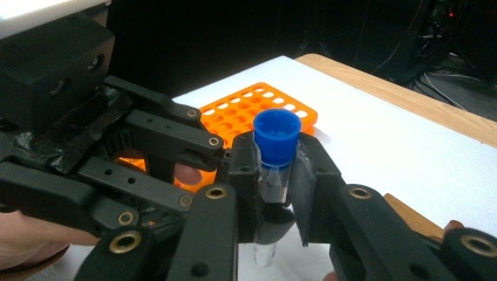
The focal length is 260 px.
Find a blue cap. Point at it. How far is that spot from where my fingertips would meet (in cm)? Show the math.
Where the fingertips would meet: at (268, 155), depth ≈ 11.2 cm
Blue cap: at (277, 122), depth ≈ 7.9 cm
Forward = object depth - fingertip depth = 7.9 - 11.2 = -3.3 cm
Right of the fingertips ≈ 0.0 cm
Down from the fingertips ≈ -1.2 cm
Distance = sqrt(forward^2 + right^2 + down^2) = sqrt((-3.3)^2 + 0.0^2 + (-1.2)^2) = 3.5 cm
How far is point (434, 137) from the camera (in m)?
0.351
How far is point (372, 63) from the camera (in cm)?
144.7
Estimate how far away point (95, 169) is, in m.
0.102
